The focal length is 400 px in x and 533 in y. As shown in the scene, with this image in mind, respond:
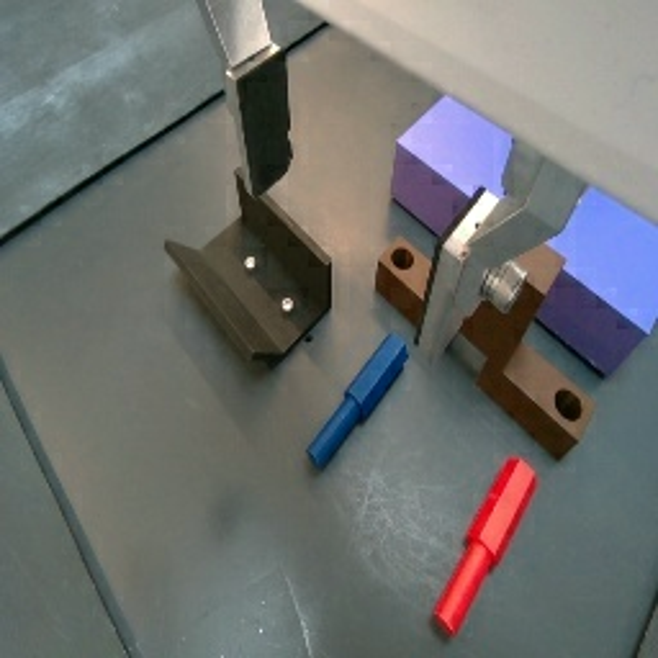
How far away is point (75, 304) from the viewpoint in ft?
1.174

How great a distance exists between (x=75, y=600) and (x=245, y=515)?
108mm

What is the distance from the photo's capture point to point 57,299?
0.361 metres

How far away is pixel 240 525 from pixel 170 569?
0.049m

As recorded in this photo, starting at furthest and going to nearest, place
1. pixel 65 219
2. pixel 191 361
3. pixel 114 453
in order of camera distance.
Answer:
pixel 65 219, pixel 191 361, pixel 114 453

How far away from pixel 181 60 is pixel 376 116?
0.233 meters

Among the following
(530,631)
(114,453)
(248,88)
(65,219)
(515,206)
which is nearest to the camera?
(515,206)

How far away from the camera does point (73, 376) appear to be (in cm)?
32.7

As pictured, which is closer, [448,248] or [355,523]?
[448,248]

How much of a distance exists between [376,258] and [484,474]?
0.171 m

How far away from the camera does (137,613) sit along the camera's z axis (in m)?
0.256

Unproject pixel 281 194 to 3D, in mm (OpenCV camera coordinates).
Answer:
(-42, -105, 418)

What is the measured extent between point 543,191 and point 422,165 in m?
0.294

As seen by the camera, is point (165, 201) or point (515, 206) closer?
point (515, 206)

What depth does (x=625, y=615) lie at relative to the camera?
0.838 feet

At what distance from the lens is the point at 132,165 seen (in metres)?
0.438

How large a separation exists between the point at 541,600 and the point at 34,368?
0.403m

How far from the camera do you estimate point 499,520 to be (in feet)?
0.856

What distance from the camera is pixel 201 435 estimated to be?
307 mm

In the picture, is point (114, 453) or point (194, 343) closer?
point (114, 453)

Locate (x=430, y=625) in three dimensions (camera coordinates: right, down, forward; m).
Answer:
(0.069, 0.142, 0.253)

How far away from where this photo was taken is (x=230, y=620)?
0.255 metres

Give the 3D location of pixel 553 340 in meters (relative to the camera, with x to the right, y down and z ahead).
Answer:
(0.200, 0.008, 0.342)
